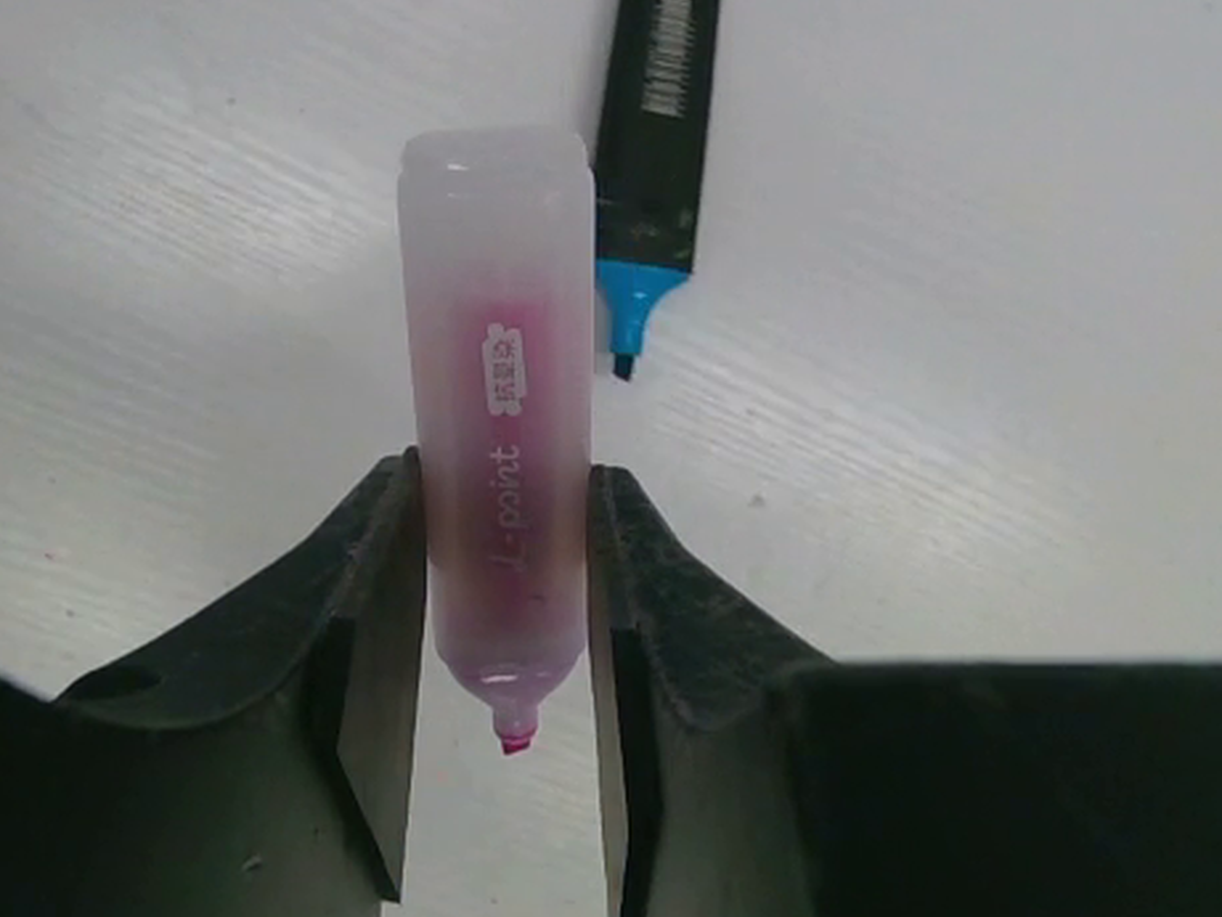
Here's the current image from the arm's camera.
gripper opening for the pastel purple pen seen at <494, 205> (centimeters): 2.2
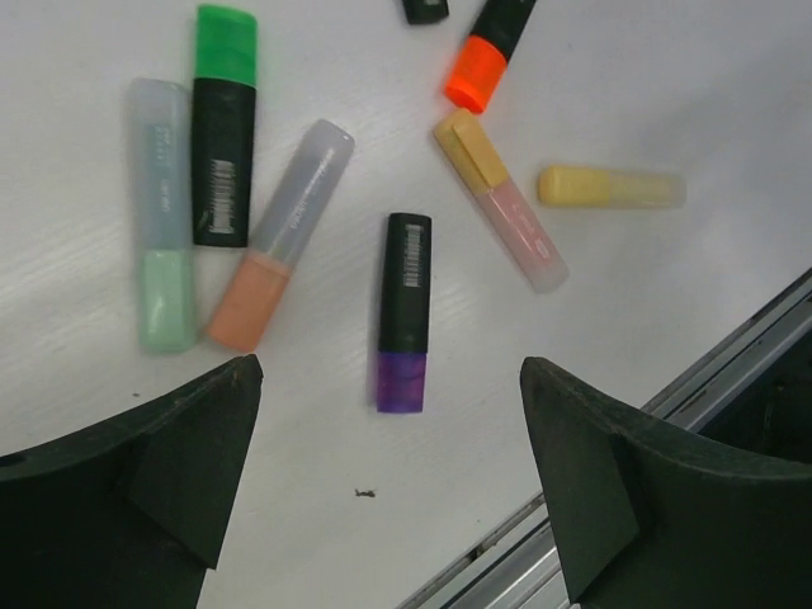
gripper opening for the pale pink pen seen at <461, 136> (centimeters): 2.3
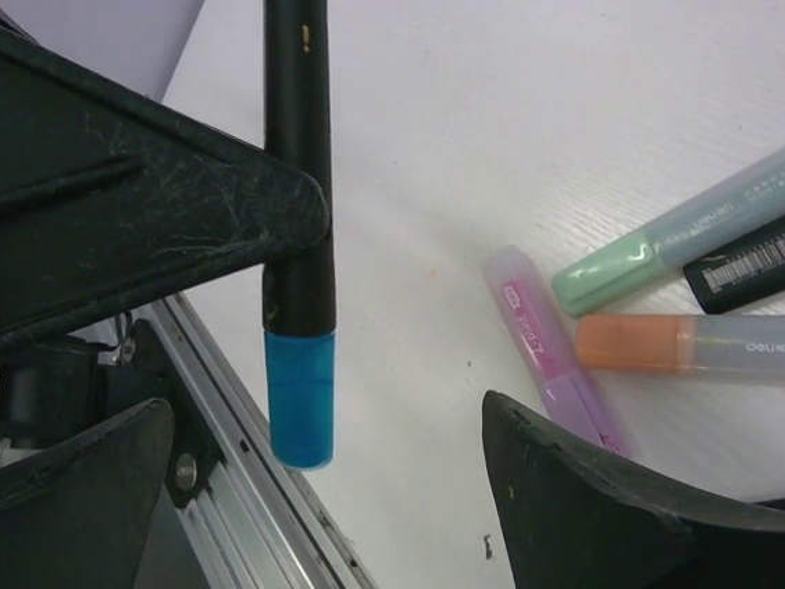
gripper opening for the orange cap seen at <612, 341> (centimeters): 2.2
